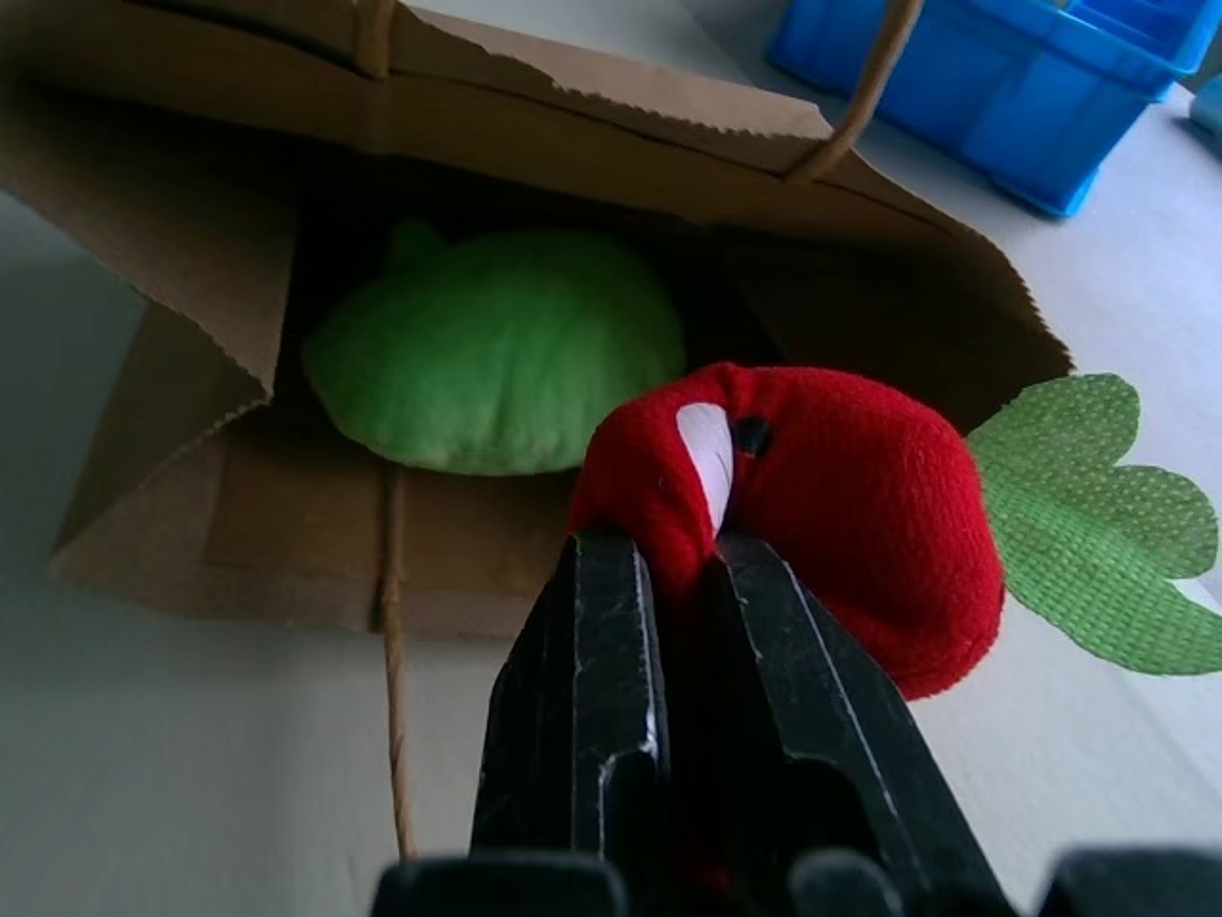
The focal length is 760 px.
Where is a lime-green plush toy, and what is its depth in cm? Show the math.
Position in the image: (482, 362)
Opposite edges: (306, 341), (682, 360)
Size in the image = √((682 - 306)² + (360 - 341)²) = 376 px
Actual size ≈ 9.4 cm
Depth = focal length · actual size / size in the image = 760 · 9.4 / 376 = 19.0 cm
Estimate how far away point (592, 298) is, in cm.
19.1
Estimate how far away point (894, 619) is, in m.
0.09
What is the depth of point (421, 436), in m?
0.17
